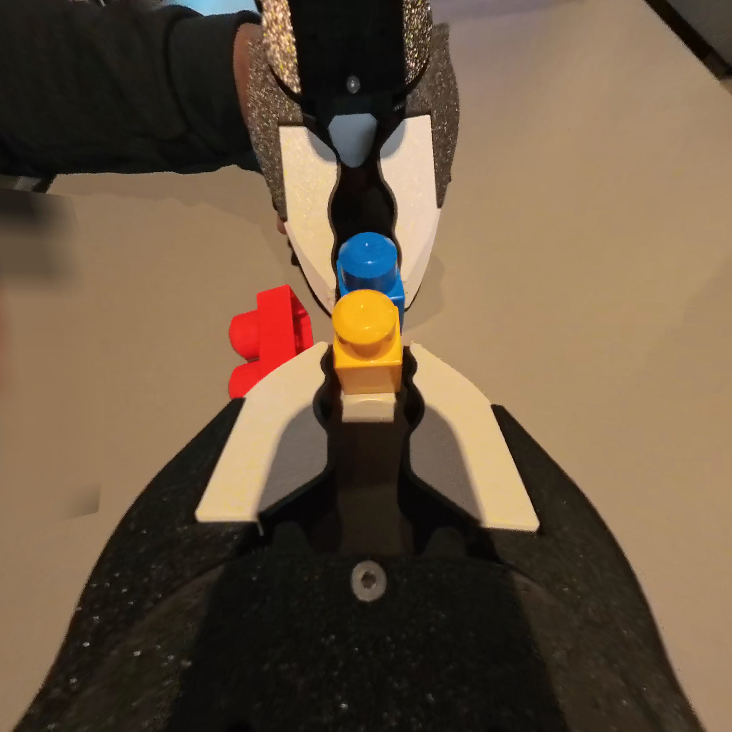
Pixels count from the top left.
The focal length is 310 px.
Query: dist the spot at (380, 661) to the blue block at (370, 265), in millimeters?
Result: Roughly 125 mm.
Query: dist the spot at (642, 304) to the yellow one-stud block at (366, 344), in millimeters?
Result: Roughly 175 mm.
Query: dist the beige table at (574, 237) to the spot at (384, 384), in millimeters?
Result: Roughly 170 mm.
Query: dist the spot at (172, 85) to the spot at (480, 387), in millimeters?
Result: Roughly 298 mm.
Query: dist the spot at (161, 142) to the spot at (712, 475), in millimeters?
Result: Roughly 412 mm.
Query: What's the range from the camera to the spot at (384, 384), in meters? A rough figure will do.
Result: Close to 0.15 m.
